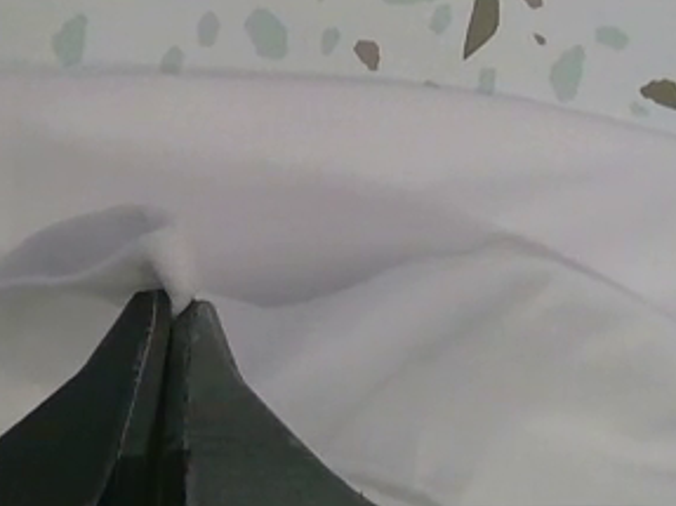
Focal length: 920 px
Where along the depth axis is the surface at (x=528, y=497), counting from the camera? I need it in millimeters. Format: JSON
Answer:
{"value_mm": 318}
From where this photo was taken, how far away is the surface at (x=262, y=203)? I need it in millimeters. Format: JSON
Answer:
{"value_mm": 292}
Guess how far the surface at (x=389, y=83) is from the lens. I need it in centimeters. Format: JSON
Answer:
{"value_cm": 30.9}
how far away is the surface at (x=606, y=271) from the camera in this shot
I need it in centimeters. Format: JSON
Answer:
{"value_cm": 33.3}
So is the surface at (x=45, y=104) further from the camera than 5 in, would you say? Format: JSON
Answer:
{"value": true}
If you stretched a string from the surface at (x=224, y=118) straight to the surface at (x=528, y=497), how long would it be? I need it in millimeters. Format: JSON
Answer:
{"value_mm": 159}
